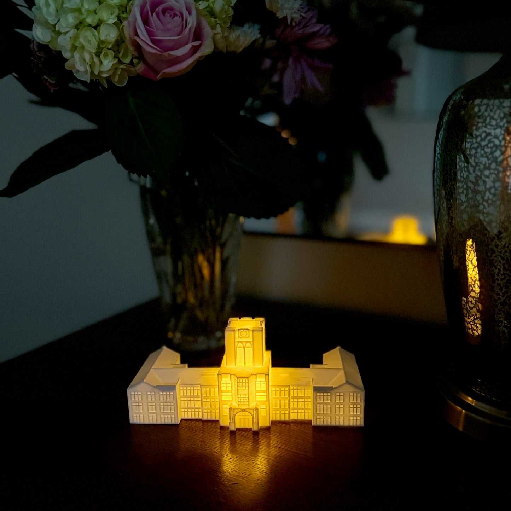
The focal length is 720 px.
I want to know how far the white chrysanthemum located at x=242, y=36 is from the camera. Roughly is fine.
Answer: 546mm
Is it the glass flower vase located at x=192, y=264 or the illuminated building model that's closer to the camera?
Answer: The illuminated building model
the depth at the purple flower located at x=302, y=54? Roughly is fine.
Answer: 605mm
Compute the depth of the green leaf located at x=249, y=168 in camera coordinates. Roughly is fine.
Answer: 586mm
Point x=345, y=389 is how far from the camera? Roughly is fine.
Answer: 558mm
